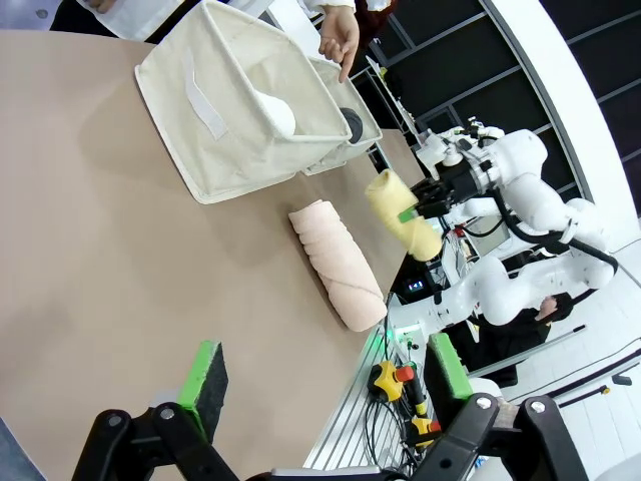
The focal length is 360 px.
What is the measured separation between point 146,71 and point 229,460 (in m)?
0.451

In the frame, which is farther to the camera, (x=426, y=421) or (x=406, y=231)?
(x=426, y=421)

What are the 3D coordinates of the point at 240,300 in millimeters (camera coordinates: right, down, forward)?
(-90, 62, 405)

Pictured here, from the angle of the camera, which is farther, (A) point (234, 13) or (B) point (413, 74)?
(B) point (413, 74)

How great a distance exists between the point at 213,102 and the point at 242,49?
0.218 meters

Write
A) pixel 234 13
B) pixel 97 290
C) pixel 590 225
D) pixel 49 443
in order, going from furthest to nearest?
pixel 590 225 → pixel 234 13 → pixel 97 290 → pixel 49 443

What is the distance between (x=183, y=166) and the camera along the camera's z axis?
402 mm

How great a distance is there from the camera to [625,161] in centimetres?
319.5

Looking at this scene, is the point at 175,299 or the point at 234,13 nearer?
the point at 175,299

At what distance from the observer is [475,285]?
99.8cm

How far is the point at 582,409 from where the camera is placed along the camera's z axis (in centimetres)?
217.0

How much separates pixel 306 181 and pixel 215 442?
503 millimetres

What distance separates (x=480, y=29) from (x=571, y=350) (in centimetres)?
364.3

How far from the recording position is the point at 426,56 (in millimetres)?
3867

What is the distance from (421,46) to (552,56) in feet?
5.271

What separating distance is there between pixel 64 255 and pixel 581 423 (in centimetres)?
321.4

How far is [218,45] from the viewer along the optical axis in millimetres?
343

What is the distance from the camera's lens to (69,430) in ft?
0.619

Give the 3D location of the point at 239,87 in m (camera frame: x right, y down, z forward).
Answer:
(-0.084, -0.165, 0.349)

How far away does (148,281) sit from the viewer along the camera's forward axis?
310 millimetres

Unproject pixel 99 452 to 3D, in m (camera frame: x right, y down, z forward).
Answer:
(-0.057, 0.053, 0.071)

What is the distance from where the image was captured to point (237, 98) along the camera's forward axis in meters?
0.353

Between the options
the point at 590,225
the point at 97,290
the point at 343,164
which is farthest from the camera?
the point at 343,164
